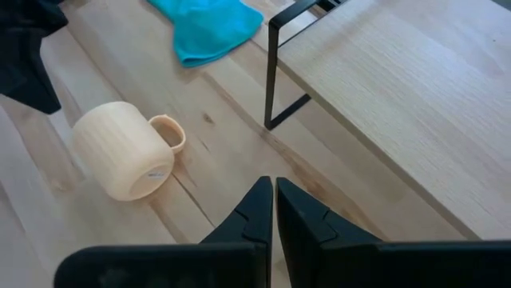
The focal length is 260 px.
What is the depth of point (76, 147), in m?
0.283
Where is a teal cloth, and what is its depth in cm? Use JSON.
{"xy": [215, 23], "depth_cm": 40.3}
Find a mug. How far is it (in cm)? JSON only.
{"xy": [120, 145], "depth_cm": 26.6}
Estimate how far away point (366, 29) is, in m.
0.232
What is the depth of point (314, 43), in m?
0.227
